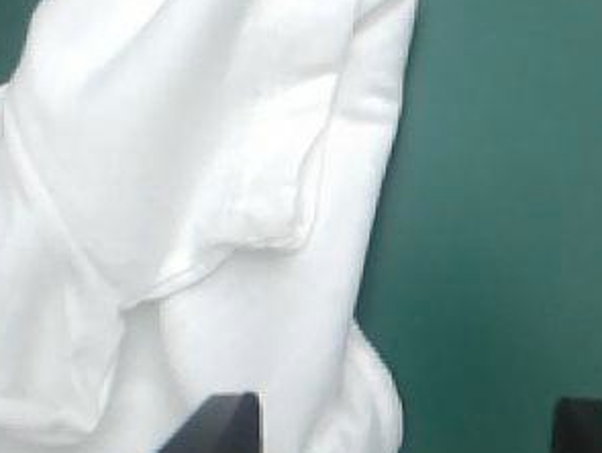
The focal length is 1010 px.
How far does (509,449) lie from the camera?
0.994 ft

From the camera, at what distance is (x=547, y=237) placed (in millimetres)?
305

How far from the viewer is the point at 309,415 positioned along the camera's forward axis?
0.950 ft

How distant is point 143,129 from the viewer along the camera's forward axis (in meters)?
0.290

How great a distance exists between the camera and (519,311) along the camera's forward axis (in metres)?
0.305

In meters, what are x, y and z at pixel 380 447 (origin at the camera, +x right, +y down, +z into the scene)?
(0.024, 0.066, 0.299)

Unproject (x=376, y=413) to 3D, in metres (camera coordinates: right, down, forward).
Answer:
(0.023, 0.056, 0.300)

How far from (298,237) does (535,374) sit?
83mm

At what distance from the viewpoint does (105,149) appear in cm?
28.7

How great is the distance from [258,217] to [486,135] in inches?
2.96

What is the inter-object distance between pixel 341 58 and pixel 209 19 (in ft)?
0.136

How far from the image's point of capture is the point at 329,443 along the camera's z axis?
0.956ft

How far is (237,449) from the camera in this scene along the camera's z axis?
0.106 metres

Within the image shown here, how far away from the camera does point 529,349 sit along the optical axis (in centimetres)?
30.4

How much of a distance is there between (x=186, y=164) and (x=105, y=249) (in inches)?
1.33

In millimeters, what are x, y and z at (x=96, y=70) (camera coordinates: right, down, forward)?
(-58, -45, 296)

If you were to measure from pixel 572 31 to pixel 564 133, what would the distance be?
0.106 ft

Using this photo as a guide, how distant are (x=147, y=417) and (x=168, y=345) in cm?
2.8
